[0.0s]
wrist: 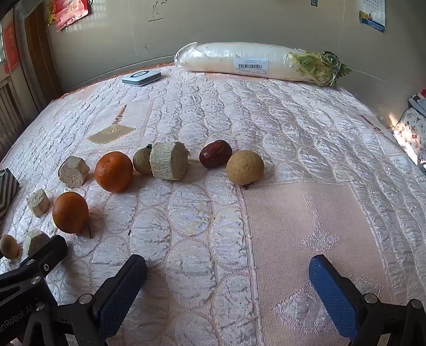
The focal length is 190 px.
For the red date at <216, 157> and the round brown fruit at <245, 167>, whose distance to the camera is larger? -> The red date is deeper.
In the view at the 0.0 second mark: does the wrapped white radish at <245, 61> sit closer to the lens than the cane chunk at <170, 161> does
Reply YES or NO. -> NO
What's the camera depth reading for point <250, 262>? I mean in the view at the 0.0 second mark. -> 10.4 centimetres, roughly.
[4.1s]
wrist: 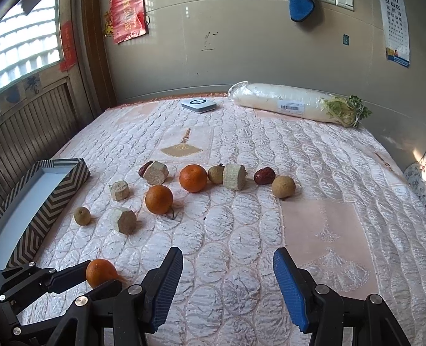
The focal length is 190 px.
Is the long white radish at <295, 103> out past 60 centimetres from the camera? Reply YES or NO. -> NO
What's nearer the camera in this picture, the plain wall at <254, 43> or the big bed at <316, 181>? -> The closer one is the big bed.
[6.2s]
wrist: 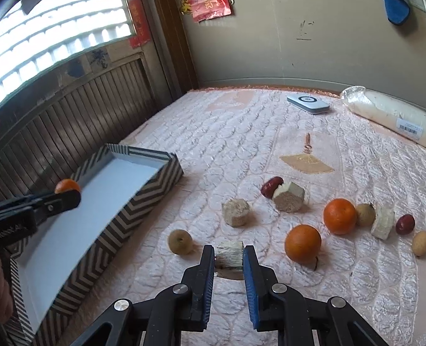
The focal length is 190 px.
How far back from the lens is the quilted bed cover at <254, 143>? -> Estimated at 29.6 centimetres.
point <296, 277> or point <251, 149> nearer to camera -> Point <296, 277>, by the look of it.
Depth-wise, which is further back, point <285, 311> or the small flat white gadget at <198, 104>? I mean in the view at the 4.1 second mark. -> The farther one is the small flat white gadget at <198, 104>.
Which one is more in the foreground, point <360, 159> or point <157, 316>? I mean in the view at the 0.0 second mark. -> Pretty sure it's point <157, 316>.
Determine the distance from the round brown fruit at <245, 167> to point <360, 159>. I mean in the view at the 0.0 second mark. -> Straight line: 14.0 centimetres.
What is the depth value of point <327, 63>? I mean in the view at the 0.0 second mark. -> Somewhere near 26.4 centimetres.
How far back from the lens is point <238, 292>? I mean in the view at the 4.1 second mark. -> Estimated at 13.3 centimetres.
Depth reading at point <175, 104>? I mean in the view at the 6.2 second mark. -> Approximately 57.5 centimetres.
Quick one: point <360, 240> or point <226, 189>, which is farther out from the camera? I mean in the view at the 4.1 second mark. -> Point <226, 189> lies farther out.
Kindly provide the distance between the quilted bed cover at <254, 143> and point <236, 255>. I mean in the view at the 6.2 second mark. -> Straight line: 21.1 centimetres.
